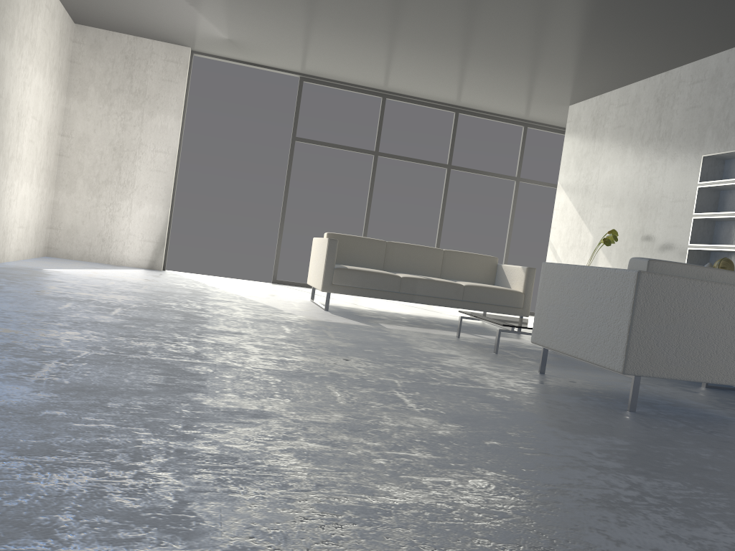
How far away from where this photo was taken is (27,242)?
6093mm

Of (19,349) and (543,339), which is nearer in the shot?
(19,349)

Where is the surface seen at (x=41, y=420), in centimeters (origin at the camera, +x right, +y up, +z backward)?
(-78, -35, -152)

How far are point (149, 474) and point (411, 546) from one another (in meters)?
0.55

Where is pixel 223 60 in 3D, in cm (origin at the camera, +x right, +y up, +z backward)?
(-165, 246, -729)

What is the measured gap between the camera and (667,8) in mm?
4450

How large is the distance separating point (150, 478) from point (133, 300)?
3011 millimetres

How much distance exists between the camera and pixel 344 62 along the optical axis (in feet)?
22.2

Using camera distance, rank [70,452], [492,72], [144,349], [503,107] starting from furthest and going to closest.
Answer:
[503,107] > [492,72] > [144,349] > [70,452]

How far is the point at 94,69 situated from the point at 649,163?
572cm

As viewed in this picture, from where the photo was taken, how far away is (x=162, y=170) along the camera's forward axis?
23.2ft

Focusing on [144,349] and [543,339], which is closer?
[144,349]

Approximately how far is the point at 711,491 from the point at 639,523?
1.47 feet

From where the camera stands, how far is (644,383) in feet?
11.8

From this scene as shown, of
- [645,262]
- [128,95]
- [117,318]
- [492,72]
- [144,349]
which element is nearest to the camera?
[144,349]

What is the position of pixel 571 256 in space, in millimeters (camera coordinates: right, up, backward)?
(2184, 203, -6807)

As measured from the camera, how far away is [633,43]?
516 cm

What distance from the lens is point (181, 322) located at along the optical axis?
3.43 meters

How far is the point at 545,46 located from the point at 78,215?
5.05m

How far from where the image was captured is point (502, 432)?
203 centimetres

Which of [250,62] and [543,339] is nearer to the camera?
[543,339]

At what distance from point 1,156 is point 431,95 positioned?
4656 mm

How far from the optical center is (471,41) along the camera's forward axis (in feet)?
18.5
